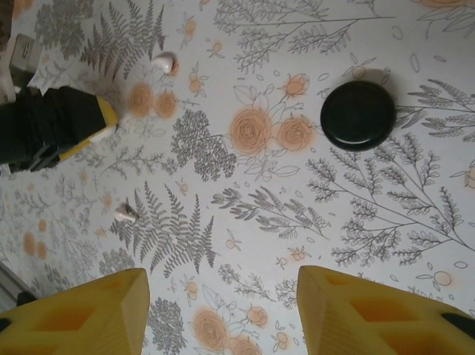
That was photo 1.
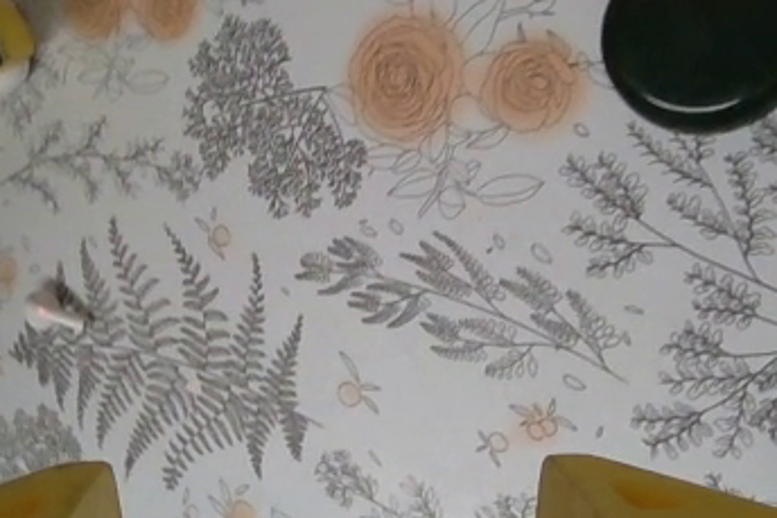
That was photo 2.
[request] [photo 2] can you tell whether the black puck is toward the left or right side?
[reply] right
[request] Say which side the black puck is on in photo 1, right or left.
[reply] right
